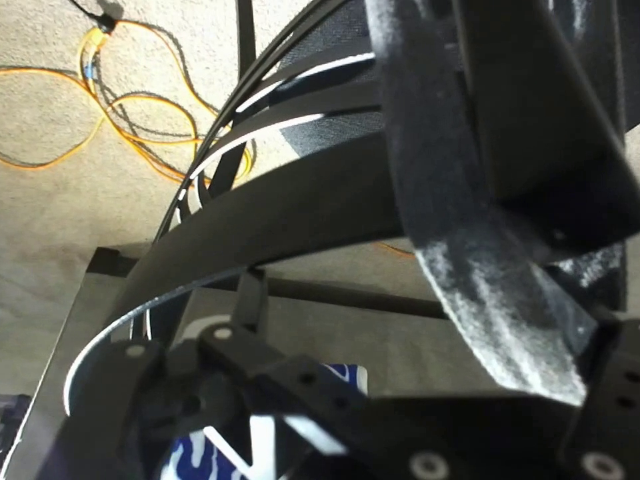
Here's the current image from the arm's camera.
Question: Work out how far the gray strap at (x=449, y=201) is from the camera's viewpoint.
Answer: Approximately 11.3 cm

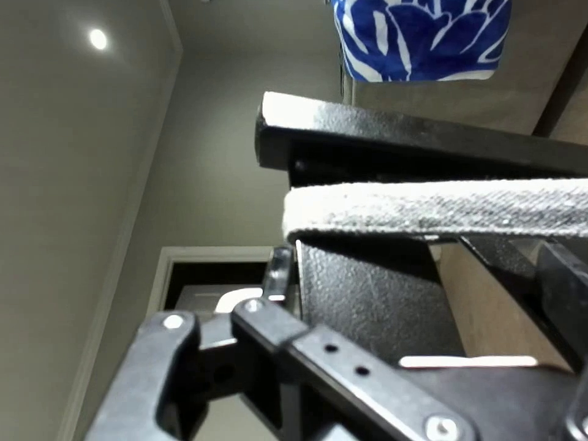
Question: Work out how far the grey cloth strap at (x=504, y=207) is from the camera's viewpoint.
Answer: Approximately 15.2 cm

